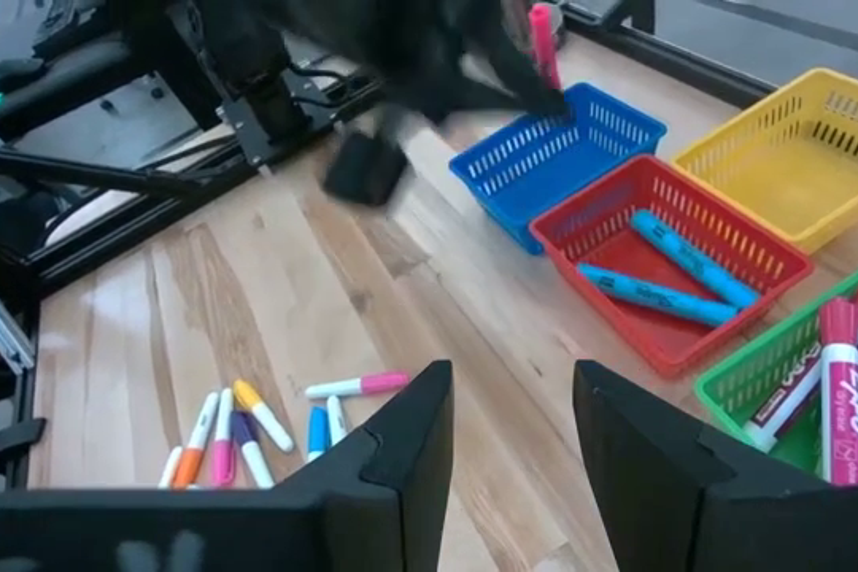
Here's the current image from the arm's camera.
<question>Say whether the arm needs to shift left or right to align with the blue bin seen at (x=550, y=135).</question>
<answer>right</answer>
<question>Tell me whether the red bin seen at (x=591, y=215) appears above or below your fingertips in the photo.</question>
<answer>above</answer>
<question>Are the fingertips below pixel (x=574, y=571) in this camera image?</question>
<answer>no</answer>
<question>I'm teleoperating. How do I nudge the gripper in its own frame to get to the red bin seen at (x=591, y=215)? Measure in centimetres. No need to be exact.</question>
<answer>right: 9 centimeters, down: 3 centimeters, forward: 30 centimeters</answer>
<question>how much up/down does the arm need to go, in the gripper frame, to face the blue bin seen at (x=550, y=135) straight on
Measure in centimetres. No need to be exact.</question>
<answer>up: 2 centimeters</answer>
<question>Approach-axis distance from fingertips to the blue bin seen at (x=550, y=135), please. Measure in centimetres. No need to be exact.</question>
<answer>41 centimeters</answer>
